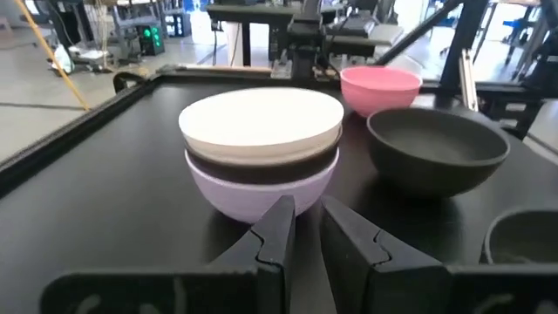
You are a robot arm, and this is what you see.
Not the length, the width: how wide is the black bowl @ (438, 152), in centimeters? -> Roughly 14.1 centimeters.
Now determine: the lavender bowl @ (242, 201) or the black bowl @ (438, 152), which is farther from the camera? -> The black bowl.
distance from the lavender bowl @ (242, 201) to the black bowl @ (438, 152), in centimeters? -> Roughly 28.6 centimeters.
